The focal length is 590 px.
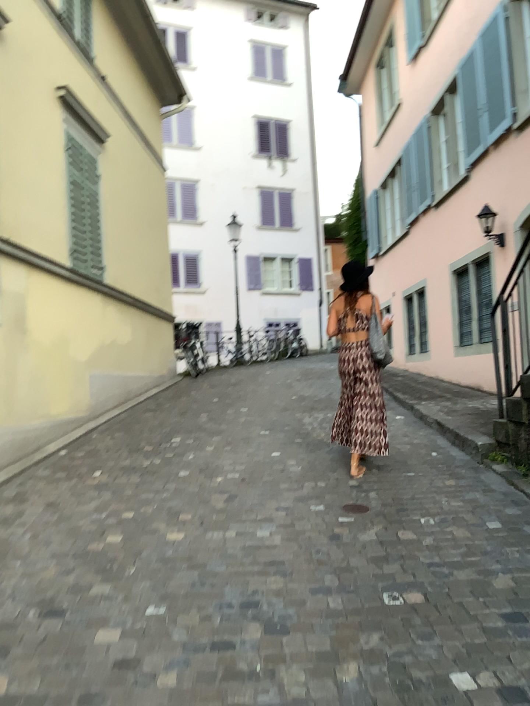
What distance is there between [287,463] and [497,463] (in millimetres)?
1646

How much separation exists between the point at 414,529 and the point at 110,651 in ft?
6.11

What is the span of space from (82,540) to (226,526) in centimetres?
83

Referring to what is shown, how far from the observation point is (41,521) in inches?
146

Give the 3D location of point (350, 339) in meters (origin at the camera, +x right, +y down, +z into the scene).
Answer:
(0.69, -0.05, 4.73)

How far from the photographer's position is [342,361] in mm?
4773

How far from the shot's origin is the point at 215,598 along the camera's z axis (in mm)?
2713

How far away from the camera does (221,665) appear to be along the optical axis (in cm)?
223

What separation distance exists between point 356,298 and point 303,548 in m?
2.14

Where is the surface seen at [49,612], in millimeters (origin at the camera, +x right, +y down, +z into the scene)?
(-945, 1179, 2609)

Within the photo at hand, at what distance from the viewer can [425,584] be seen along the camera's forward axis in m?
2.81

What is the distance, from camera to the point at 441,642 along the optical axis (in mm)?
2354

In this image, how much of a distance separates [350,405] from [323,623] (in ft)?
7.84

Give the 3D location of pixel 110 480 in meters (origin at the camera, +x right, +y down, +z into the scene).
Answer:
(-1.16, 1.02, 4.48)

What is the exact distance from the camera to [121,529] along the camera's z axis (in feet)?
11.6

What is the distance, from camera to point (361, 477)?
4.43 m

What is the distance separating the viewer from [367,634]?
7.91 feet
